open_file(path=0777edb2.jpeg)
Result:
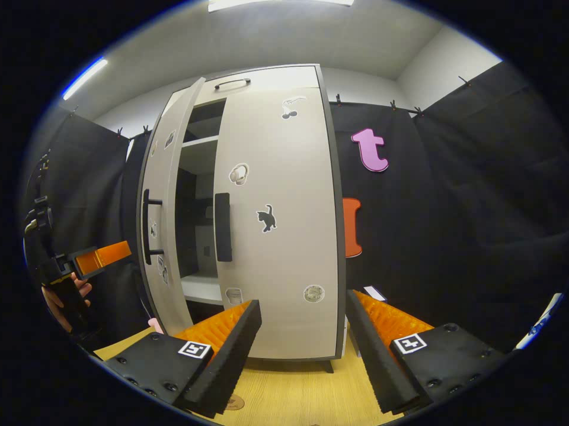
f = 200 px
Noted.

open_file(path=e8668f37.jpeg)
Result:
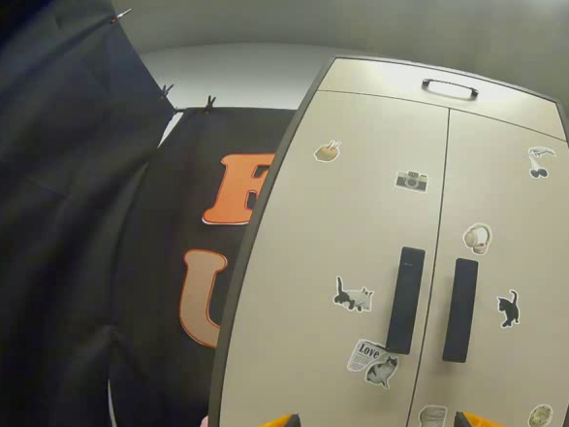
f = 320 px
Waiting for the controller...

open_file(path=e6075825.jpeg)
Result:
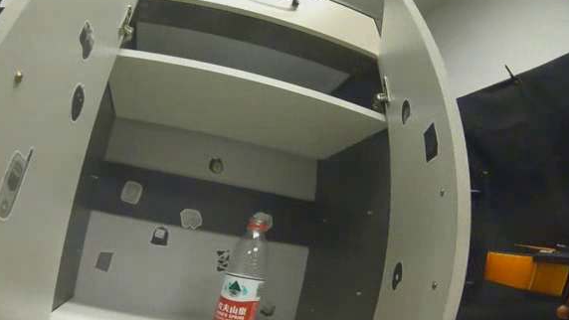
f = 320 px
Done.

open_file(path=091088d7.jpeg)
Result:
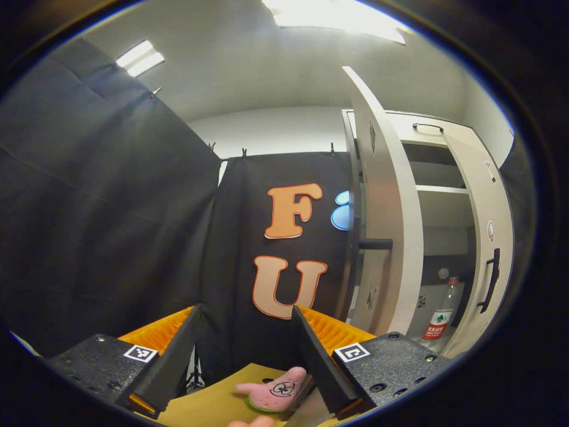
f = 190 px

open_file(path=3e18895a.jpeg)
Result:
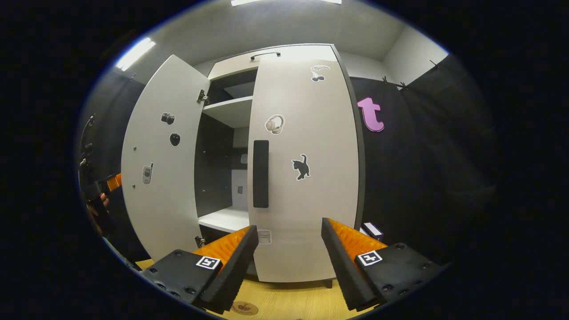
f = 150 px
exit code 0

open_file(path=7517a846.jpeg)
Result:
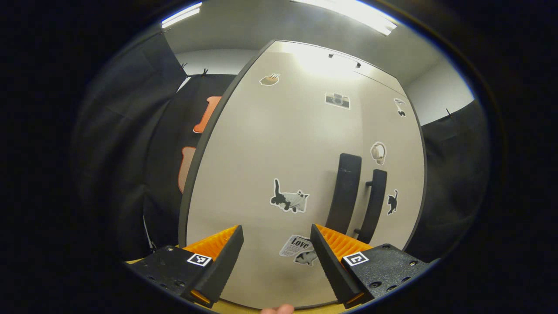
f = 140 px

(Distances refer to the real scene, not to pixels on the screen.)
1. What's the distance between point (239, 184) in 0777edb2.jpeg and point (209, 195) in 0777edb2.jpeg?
Approximately 48.2 centimetres.
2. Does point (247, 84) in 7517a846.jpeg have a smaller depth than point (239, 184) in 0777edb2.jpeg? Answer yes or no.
Yes.
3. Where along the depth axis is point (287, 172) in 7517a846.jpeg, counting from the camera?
Approximately 20.6 centimetres.
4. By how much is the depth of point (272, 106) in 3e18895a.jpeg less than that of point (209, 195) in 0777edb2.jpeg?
46.5 centimetres.
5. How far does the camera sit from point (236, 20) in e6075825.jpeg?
Approximately 54.4 centimetres.
